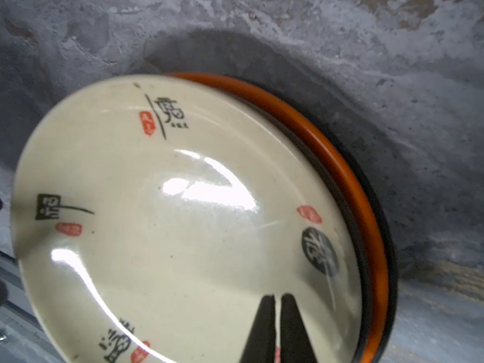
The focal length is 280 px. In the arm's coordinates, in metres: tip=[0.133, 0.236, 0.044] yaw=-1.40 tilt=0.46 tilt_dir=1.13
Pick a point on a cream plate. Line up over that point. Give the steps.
Cream plate: at (175, 214)
Going straight down, the gripper lands at: (286, 288)
Error right in the image ~ -0.052 m
Error up in the image ~ 0.020 m
Image right, in the arm's axes = (cos(yaw), sin(yaw)) = (cos(-1.40), sin(-1.40)) = (0.170, -0.985)
Image up, in the arm's axes = (-sin(yaw), cos(yaw)) = (0.985, 0.170)
Move = error right * image right + error up * image up = -0.052 * (0.170, -0.985) + 0.020 * (0.985, 0.170) = (0.011, 0.055) m
Target = tip + move = (0.133, 0.236) + (0.011, 0.055) = (0.144, 0.291) m
Distance to move = sqrt(0.011**2 + 0.055**2) = 0.056 m
Already lined up (within 0.02 m)? 0.056 >= 0.02, so no
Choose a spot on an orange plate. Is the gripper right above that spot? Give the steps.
Orange plate: at (353, 196)
Going straight down, the gripper lands at: (286, 288)
Error right in the image ~ 0.022 m
Error up in the image ~ 0.038 m
Image right, in the arm's axes = (cos(yaw), sin(yaw)) = (cos(-1.40), sin(-1.40)) = (0.170, -0.985)
Image up, in the arm's axes = (-sin(yaw), cos(yaw)) = (0.985, 0.170)
Move = error right * image right + error up * image up = 0.022 * (0.170, -0.985) + 0.038 * (0.985, 0.170) = (0.041, -0.015) m
Target = tip + move = (0.133, 0.236) + (0.041, -0.015) = (0.174, 0.221) m
Distance to move = sqrt(0.041**2 + (-0.015)**2) = 0.044 m
Lined up (within 0.02 m)? 0.044 >= 0.02, so no
